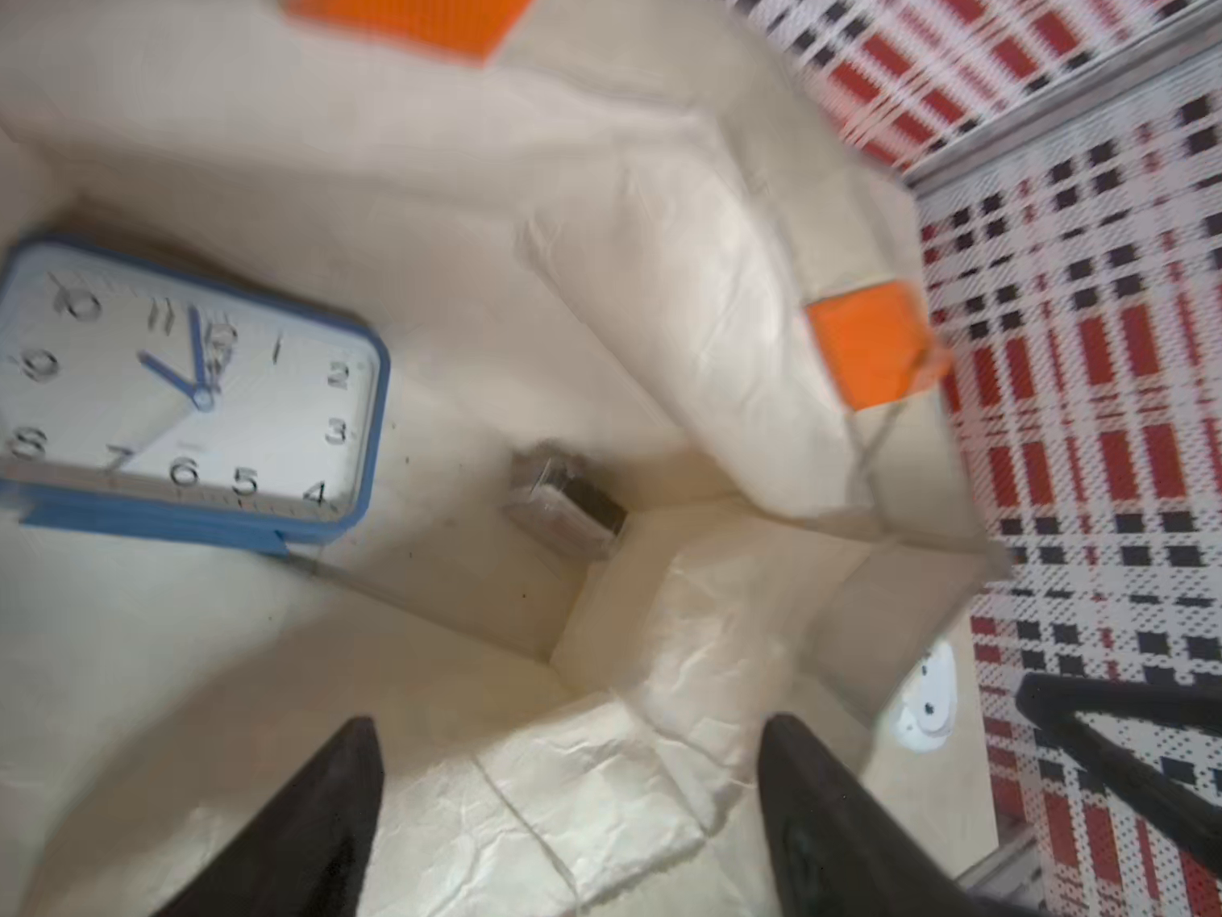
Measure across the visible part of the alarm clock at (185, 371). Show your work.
Physical size ~ 10.7 cm
Opposite edges: (137, 536), (213, 278)
Apparent size = sqrt((213 - 137)**2 + (536 - 278)**2) = 269 px
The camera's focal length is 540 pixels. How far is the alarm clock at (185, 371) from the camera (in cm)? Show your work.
Distance from the camera = focal length * physical size / apparent size = 540 * 10.7 / 269 = 21.5 cm
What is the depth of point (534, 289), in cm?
23.7
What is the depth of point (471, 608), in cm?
31.4
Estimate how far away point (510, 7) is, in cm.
10.3
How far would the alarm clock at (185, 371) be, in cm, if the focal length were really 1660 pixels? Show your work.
Distance from the camera = focal length * physical size / apparent size = 1660 * 10.7 / 269 = 66.0 cm
